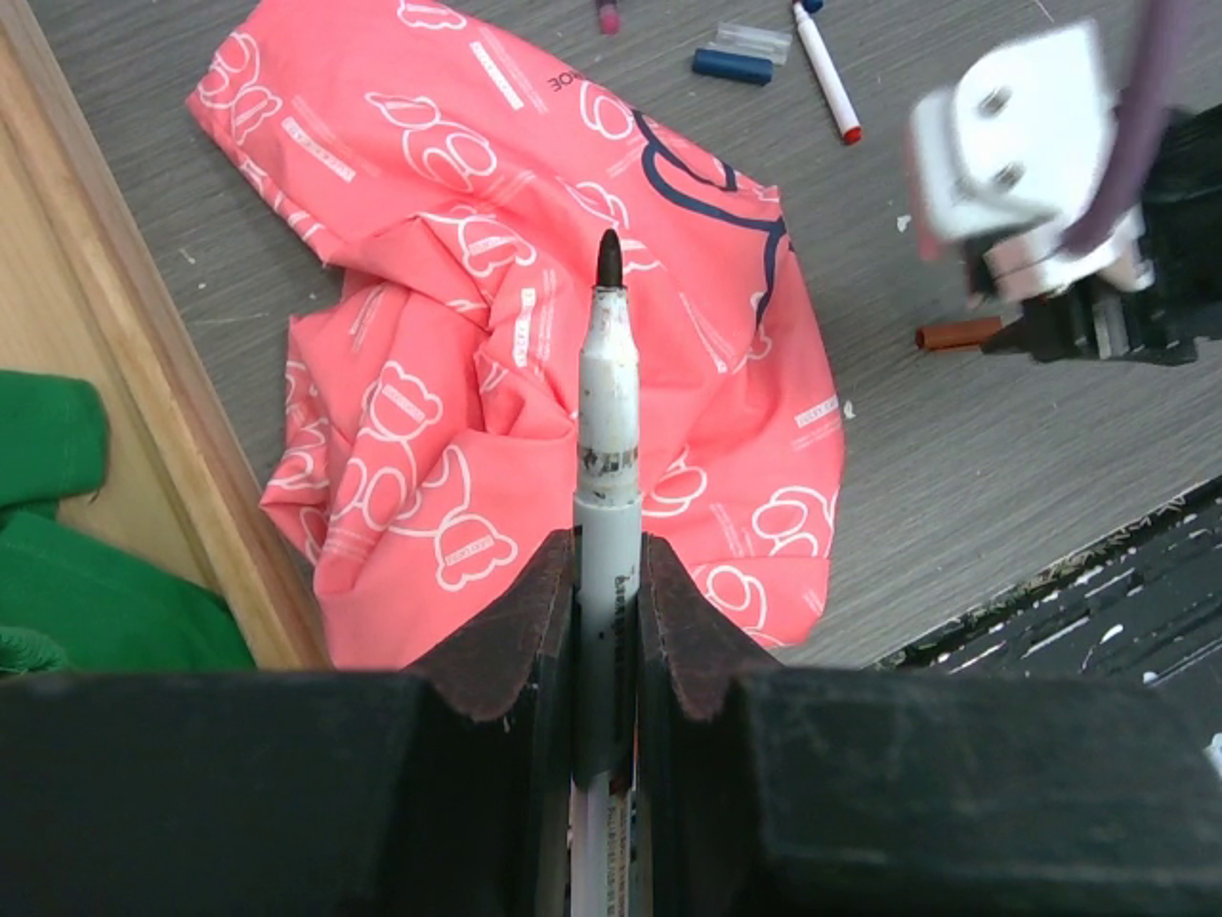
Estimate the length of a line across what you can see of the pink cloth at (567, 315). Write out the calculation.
Real size ≈ 25.1 cm
Edge pixels: (287, 367), (800, 273)
Size in the image = √((800 − 287)² + (367 − 273)²) = 522 px
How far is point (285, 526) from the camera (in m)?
0.32
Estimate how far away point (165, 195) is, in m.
0.38
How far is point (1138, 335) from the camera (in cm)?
21.8
